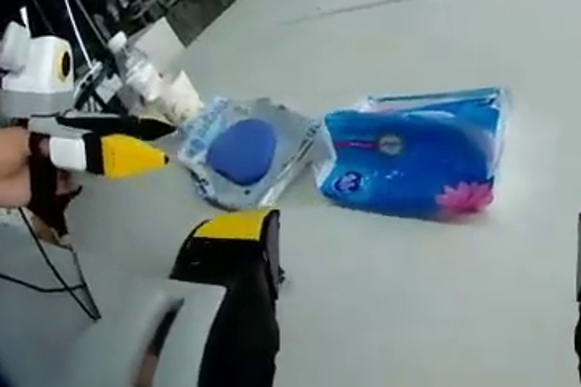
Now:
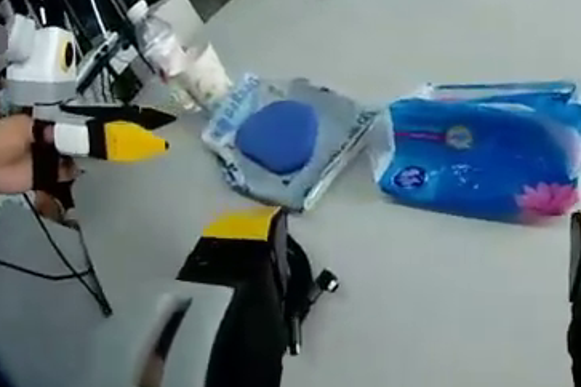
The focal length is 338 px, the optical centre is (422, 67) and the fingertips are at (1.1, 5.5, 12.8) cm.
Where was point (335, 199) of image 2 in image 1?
[287, 204]
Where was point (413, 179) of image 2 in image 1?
[351, 184]
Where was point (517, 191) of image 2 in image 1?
[438, 191]
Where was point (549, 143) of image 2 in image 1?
[471, 146]
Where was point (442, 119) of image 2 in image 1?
[376, 128]
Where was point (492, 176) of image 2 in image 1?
[418, 178]
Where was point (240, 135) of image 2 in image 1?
[211, 152]
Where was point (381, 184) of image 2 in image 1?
[323, 189]
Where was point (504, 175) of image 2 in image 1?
[430, 177]
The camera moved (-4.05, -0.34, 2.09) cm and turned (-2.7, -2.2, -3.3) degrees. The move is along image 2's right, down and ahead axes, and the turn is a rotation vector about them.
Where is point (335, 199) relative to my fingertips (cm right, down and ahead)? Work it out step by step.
Match in image 1: (287, 204)
Lens distortion: too large to triangulate
Depth by eye: about 22.8 cm
Right of the camera: about -6.3 cm
Down from the camera: about 9.7 cm
From the fingertips = (right, down, depth) - fingertips = (-6.3, 9.7, 22.8) - (1.1, 5.5, 12.8) = (-7.4, 4.2, 10.0) cm
Between the fingers? no
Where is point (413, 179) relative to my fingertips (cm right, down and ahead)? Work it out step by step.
Match in image 1: (351, 184)
Lens distortion: too large to triangulate
Depth by eye: about 21.2 cm
Right of the camera: about -0.5 cm
Down from the camera: about 7.4 cm
From the fingertips = (right, down, depth) - fingertips = (-0.5, 7.4, 21.2) - (1.1, 5.5, 12.8) = (-1.6, 1.9, 8.4) cm
Between the fingers? no
